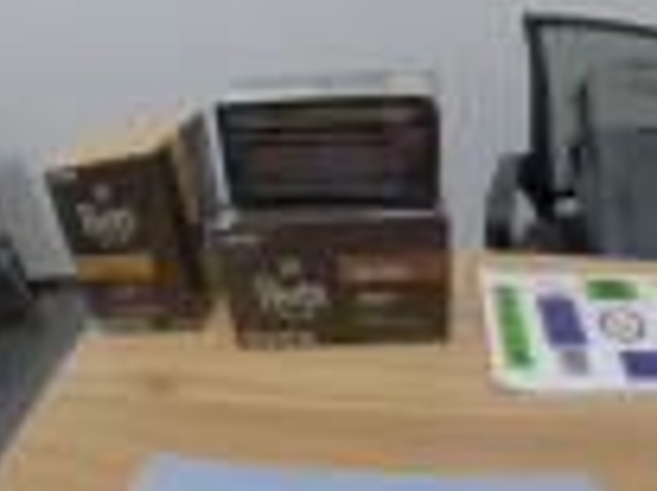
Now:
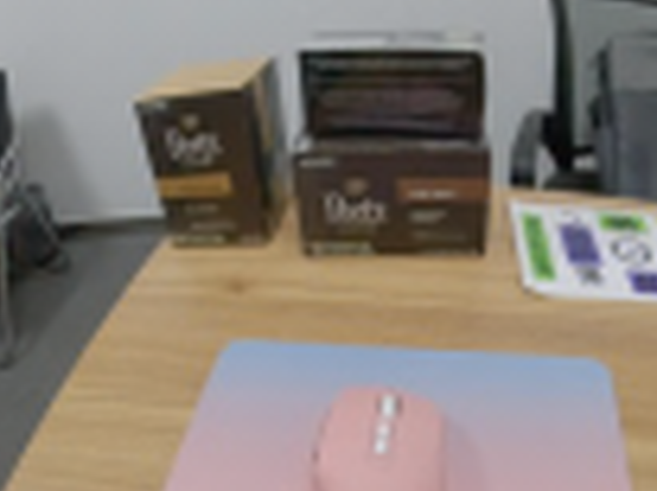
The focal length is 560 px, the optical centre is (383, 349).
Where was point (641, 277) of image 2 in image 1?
[635, 358]
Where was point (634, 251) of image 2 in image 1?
[626, 325]
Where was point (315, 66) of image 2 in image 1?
[235, 124]
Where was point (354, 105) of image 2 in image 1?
[283, 168]
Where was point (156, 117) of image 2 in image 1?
[66, 189]
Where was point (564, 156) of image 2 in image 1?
[544, 201]
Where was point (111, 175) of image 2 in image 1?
hidden
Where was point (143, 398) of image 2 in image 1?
out of view
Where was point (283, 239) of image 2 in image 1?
[217, 324]
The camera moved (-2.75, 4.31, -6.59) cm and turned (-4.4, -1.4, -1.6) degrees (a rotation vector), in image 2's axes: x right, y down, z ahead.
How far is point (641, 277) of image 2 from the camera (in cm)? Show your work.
Same point in image 1: (635, 358)
Lens distortion: too large to triangulate
Depth by eye ≈ 42.0 cm
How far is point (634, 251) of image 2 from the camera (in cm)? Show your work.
Same point in image 1: (626, 325)
Lens distortion: too large to triangulate
Depth by eye ≈ 44.7 cm
